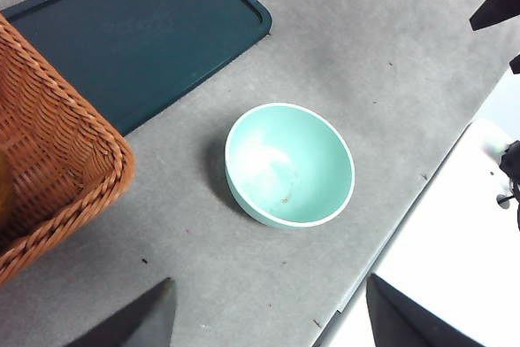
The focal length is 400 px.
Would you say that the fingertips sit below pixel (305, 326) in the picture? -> No.
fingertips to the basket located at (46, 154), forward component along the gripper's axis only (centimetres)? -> 21.8 centimetres from the fingertips.
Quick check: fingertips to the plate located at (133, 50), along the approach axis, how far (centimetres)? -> Around 32.2 centimetres to go.
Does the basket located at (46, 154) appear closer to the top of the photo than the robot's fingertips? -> Yes.
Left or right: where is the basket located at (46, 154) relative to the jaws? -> From what I can see, left.
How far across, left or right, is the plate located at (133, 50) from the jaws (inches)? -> Should be 5.5 inches to the left.
